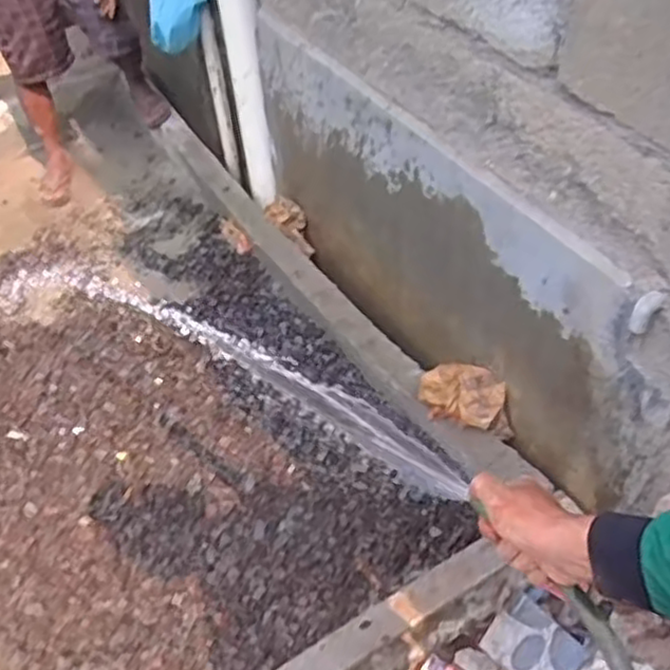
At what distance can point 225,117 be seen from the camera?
2.50m

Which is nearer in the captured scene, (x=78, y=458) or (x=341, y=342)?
(x=78, y=458)

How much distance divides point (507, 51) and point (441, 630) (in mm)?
1072

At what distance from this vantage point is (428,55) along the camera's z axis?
56.21 inches

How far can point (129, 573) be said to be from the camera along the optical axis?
1503 millimetres

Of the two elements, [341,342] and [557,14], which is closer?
[557,14]

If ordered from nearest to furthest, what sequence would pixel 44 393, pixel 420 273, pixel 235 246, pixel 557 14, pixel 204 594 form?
pixel 557 14
pixel 204 594
pixel 420 273
pixel 44 393
pixel 235 246

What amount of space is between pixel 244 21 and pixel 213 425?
1.13 metres

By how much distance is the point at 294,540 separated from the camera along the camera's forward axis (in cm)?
149.0

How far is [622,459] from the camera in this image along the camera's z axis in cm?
128.5

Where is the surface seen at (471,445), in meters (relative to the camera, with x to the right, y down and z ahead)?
(0.289, 0.234, 1.546)

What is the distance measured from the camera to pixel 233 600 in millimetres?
1406

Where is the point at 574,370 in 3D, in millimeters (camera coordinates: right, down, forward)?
(432, 64, 1317)

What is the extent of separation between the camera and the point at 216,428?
1761mm

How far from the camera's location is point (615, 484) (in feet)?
4.37

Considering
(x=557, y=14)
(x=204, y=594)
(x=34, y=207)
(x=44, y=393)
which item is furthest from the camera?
(x=34, y=207)

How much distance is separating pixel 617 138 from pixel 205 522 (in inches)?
42.35

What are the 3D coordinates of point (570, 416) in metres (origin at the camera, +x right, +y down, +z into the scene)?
(0.443, 0.155, 1.373)

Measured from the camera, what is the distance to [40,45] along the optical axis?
2.65 metres

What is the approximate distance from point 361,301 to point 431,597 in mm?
847

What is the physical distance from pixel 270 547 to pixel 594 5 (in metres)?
1.11

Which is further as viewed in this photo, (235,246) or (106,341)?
(235,246)

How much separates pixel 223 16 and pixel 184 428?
122.8cm
